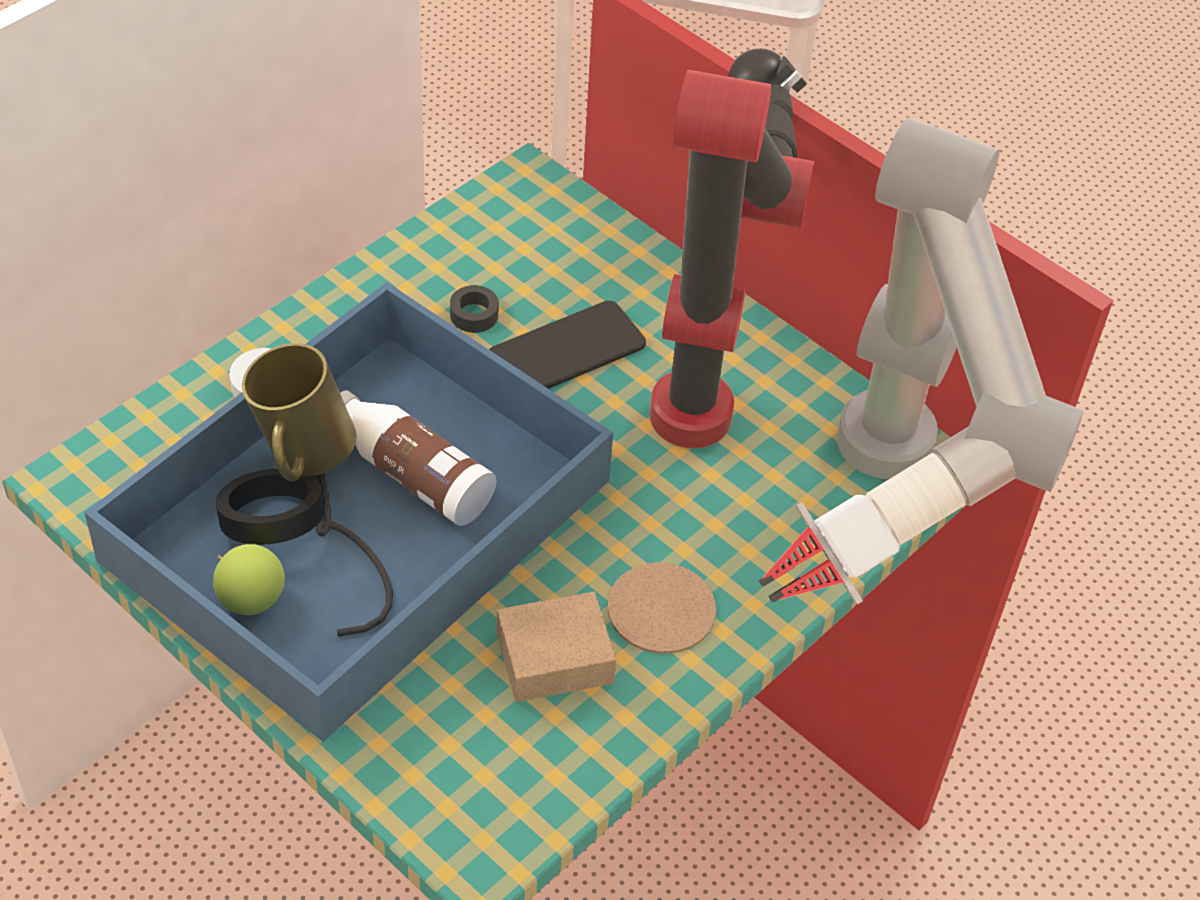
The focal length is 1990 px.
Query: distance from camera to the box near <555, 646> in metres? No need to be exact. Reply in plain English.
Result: It's roughly 1.8 meters from the lens.
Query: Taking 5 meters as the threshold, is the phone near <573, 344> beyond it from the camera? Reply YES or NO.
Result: NO
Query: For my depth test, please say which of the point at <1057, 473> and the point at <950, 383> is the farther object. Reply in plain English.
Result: The point at <950, 383> is the more distant one.
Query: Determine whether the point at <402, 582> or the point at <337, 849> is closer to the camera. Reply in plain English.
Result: The point at <402, 582> is nearer.
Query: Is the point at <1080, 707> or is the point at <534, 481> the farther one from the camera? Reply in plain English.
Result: The more distant is the point at <1080, 707>.
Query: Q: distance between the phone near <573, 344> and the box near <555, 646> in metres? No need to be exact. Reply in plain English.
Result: Roughly 0.4 meters in a straight line.
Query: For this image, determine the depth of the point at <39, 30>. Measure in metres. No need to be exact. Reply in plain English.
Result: That's 1.9 meters.
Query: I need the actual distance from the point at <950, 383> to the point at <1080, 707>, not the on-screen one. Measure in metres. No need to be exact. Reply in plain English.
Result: That's roughly 0.9 meters.
